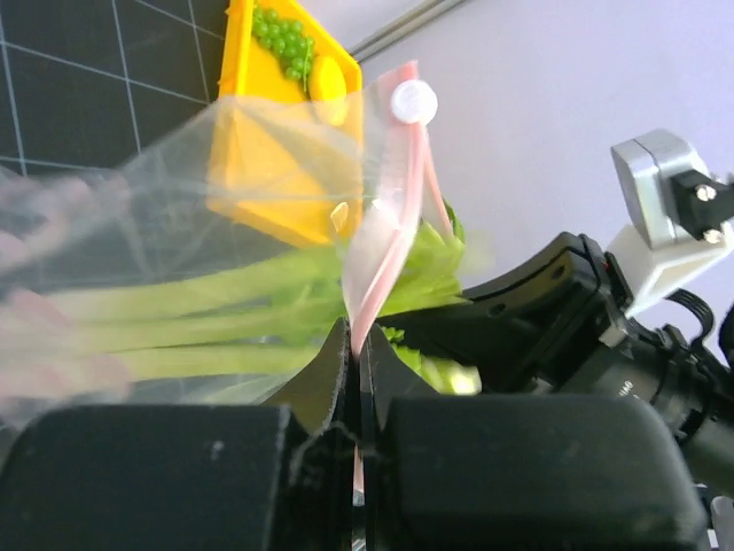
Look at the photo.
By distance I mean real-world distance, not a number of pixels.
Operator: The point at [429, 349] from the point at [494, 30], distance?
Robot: Looks like 28.4 inches.
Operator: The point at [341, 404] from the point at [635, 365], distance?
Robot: Looks like 6.3 inches.
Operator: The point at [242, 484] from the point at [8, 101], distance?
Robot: Looks like 19.3 inches.
